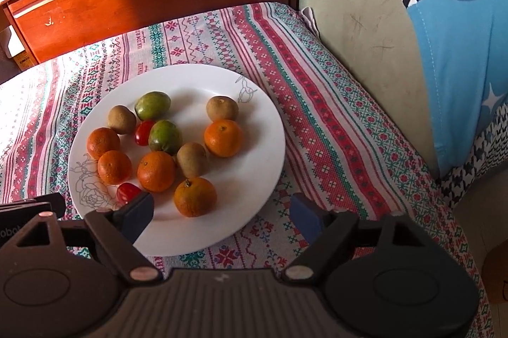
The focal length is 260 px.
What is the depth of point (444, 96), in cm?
14.9
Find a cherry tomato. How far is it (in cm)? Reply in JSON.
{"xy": [143, 130], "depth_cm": 23.3}
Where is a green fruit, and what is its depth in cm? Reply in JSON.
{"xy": [153, 105], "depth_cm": 24.2}
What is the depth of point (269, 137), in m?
0.224
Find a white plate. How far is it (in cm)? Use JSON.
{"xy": [245, 180], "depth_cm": 20.7}
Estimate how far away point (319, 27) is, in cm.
33.9
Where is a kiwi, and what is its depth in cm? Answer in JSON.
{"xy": [121, 121], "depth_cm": 23.5}
